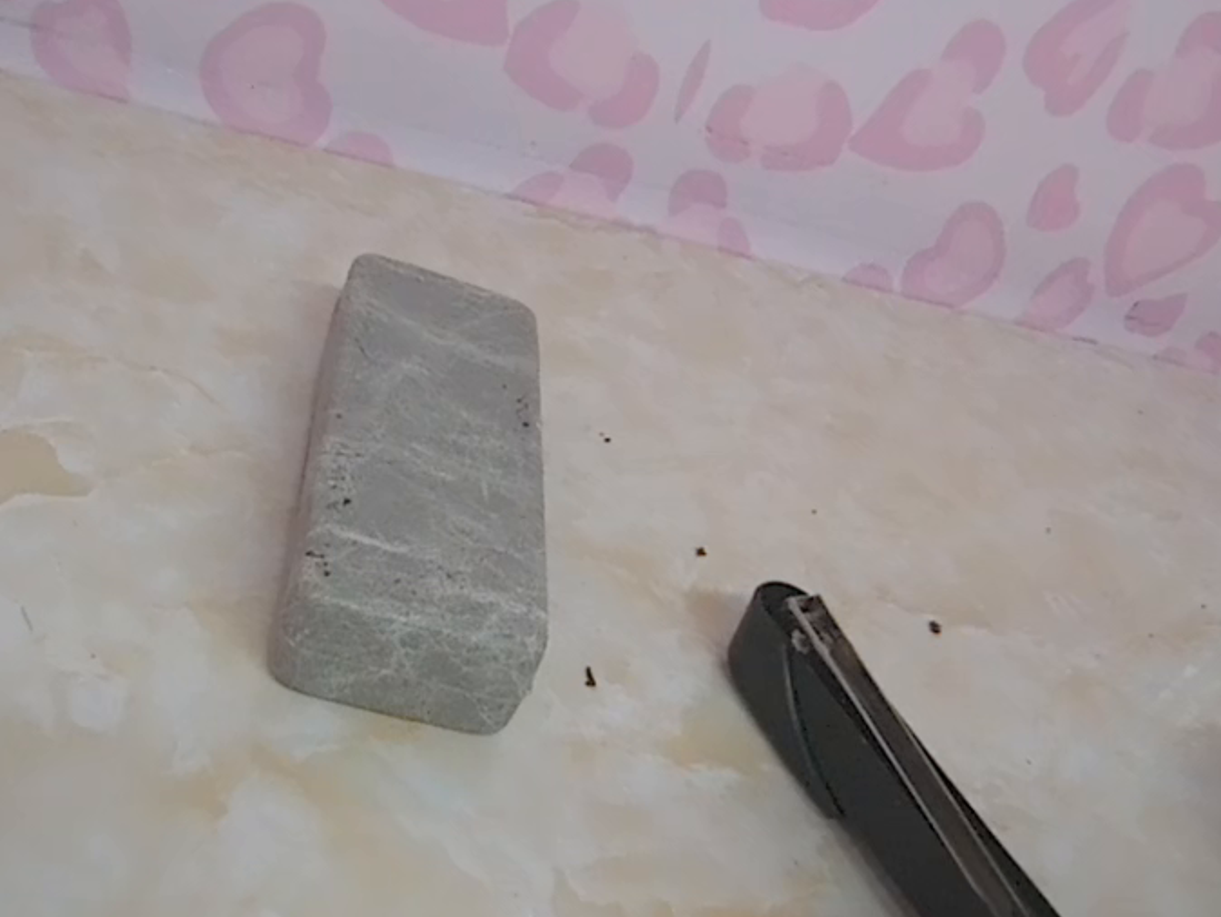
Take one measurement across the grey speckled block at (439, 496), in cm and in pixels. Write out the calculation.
Actual size ≈ 6.6 cm
Edge pixels: (303, 471), (542, 515)
Apparent size = √((542 − 303)² + (515 − 471)²) = 243 px
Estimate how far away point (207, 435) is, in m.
0.369
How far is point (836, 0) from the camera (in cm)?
56.6
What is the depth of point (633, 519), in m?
0.414
